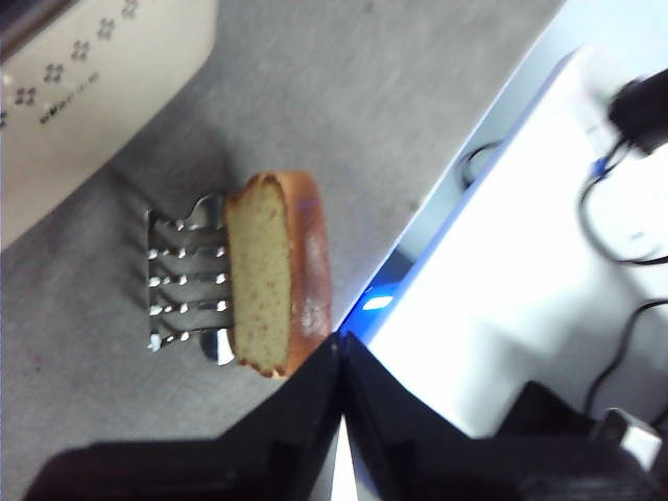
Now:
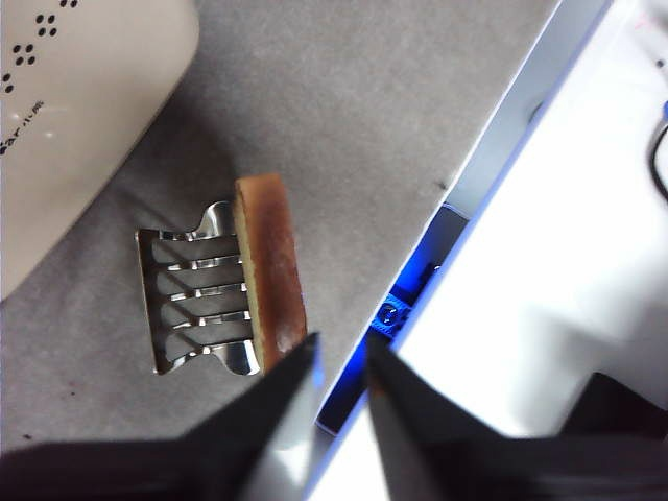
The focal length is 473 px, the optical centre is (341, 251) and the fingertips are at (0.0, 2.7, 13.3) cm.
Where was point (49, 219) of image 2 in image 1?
[56, 185]
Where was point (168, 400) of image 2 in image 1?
[139, 382]
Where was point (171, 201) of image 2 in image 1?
[164, 189]
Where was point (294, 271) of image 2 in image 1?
[325, 256]
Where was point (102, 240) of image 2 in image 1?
[89, 218]
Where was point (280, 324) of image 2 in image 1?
[307, 301]
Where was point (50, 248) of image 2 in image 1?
[39, 219]
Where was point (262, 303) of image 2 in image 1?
[295, 281]
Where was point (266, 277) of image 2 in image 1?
[302, 257]
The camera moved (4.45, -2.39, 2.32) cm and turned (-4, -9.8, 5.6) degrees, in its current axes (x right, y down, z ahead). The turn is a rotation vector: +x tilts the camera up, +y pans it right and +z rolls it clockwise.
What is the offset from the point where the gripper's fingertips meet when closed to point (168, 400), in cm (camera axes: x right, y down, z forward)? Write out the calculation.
Match in image 1: (139, 382)
Lens distortion: small
Without the rotation = (139, 382) rotated by (4, 9.8, -5.6) degrees = (242, 355)
Disparity in x = 242 − 168 = 74 px
Pixels from centre = 242 − 341 = -99 px
Depth = (focal length × move right − pixels from centre × move ahead) ÷ disparity = (473 × 4.45 − (-99) × 2.32) ÷ 74 = (2104.85 − (-229.68)) ÷ 74 = 2334.53 ÷ 74 = 31.5 cm
Right of the camera = (x − centre x) × depth ÷ focal length = (168 − 341) × 31.5 ÷ 473 = -11.5 cm
Down from the camera = (y − centre y) × depth ÷ focal length = (400 − 251) × 31.5 ÷ 473 = 9.9 cm
From the fingertips = (right, down, depth) − fingertips = (-11.5, 9.9, 31.5) − (0.0, 2.7, 13.3) = (-11.5, 7.2, 18.2) cm
Would closing now pinch that exact spot? no
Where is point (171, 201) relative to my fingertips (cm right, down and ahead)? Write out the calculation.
Match in image 1: (164, 189)
Lens distortion: small
Without the rotation = (164, 189) rotated by (4, 9.8, -5.6) degrees = (244, 172)
Disparity in x = 244 − 171 = 73 px
Pixels from centre = 244 − 341 = -97 px
Depth = (focal length × move right − pixels from centre × move ahead) ÷ disparity = (473 × 4.45 − (-97) × 2.32) ÷ 73 = (2104.85 − (-225.04)) ÷ 73 = 2329.89 ÷ 73 = 31.9 cm
Right of the camera = (x − centre x) × depth ÷ focal length = (171 − 341) × 31.9 ÷ 473 = -11.5 cm
Down from the camera = (y − centre y) × depth ÷ focal length = (201 − 251) × 31.9 ÷ 473 = -3.4 cm
From the fingertips = (right, down, depth) − fingertips = (-11.5, -3.4, 31.9) − (0.0, 2.7, 13.3) = (-11.5, -6.1, 18.6) cm
Would closing now pinch that exact spot? no
